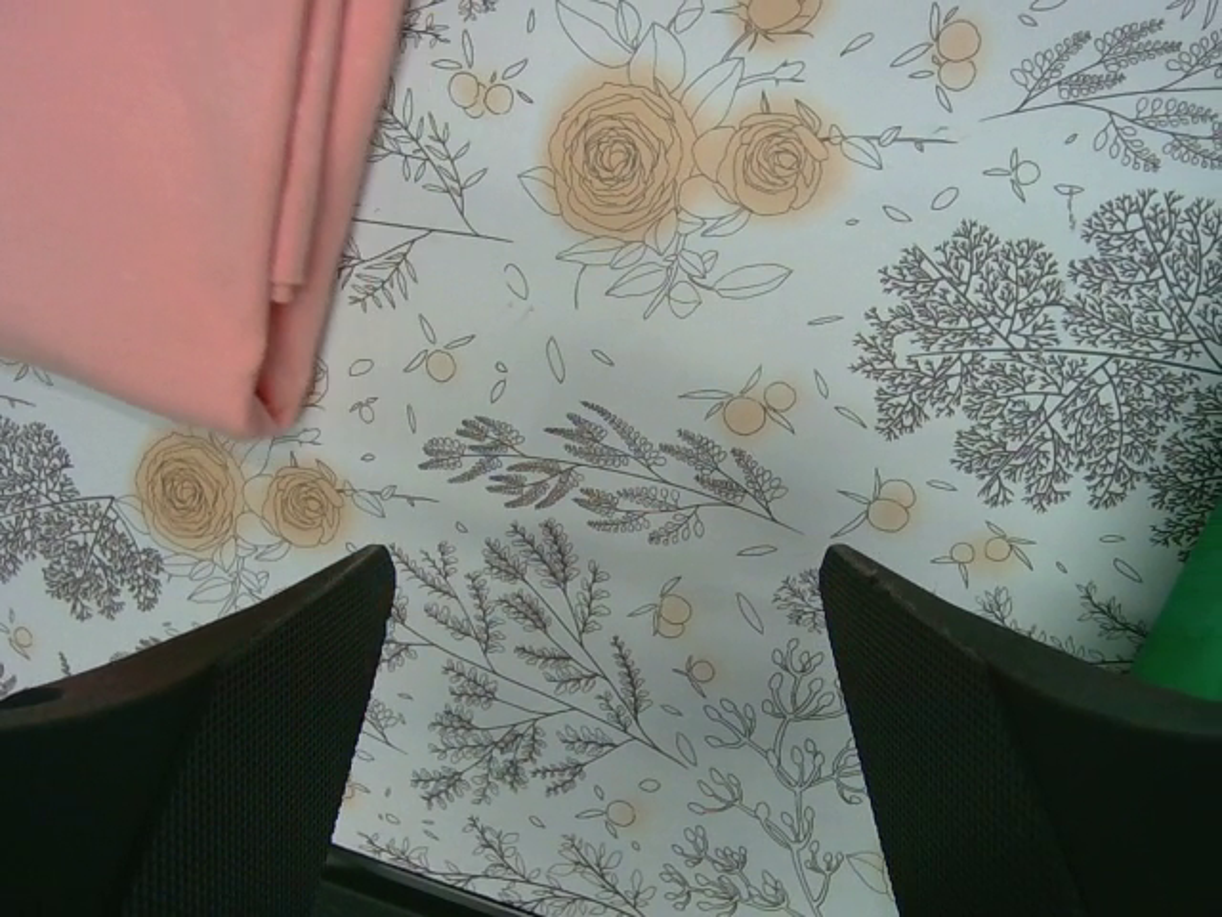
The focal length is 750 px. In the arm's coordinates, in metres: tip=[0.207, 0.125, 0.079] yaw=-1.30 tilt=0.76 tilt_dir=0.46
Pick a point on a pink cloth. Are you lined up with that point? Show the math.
Pink cloth: at (184, 138)
Where the gripper would land, going straight down: (651, 503)
Error right in the picture ≈ -0.122 m
Error up in the picture ≈ 0.099 m
Picture right, in the arm's axes = (cos(yaw), sin(yaw)) = (cos(-1.30), sin(-1.30)) = (0.267, -0.964)
Picture up, in the arm's axes = (-sin(yaw), cos(yaw)) = (0.964, 0.267)
Move = error right × picture right + error up × picture up = -0.122 × (0.267, -0.964) + 0.099 × (0.964, 0.267) = (0.063, 0.144) m
Target = tip + move = (0.207, 0.125) + (0.063, 0.144) = (0.270, 0.269) m
Length of the move = √(0.063² + 0.144²) = 0.157 m
Lined up (within 0.02 m)? 0.157 ≥ 0.02, so no
